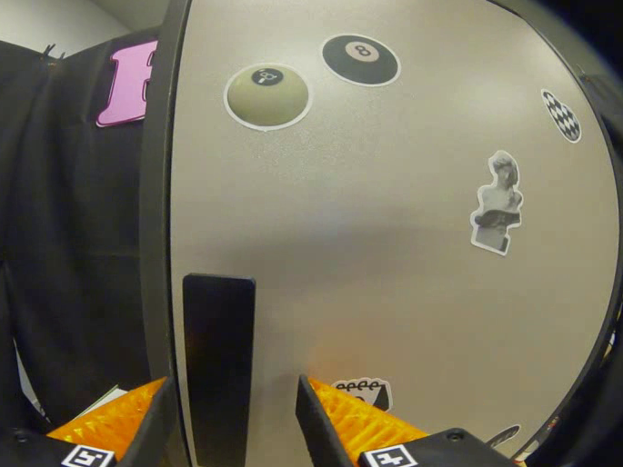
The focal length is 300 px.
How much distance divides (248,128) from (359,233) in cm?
7.2

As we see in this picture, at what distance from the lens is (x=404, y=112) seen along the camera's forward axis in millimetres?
128

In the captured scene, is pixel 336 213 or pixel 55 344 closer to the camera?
pixel 336 213

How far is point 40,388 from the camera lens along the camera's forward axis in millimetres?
496

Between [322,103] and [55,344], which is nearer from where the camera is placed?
[322,103]

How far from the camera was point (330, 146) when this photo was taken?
12.7cm

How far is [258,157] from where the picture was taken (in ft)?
0.413

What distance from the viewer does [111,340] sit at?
1.794 feet

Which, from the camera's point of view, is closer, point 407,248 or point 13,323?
point 407,248

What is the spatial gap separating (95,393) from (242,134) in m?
0.862

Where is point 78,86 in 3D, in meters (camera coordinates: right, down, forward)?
(-0.607, -0.518, 0.552)

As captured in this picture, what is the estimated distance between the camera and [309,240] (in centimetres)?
12.7

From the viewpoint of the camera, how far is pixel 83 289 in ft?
1.780

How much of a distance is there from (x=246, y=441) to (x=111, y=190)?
0.656m

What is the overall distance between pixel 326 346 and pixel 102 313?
663 mm

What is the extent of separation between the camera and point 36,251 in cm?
51.9

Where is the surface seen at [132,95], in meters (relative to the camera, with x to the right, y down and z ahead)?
(-0.407, -0.411, 0.564)

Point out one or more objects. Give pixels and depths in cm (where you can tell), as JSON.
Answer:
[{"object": "shoe cabinet door", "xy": [381, 289], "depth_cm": 13.0}, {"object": "white wall", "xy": [35, 7]}]
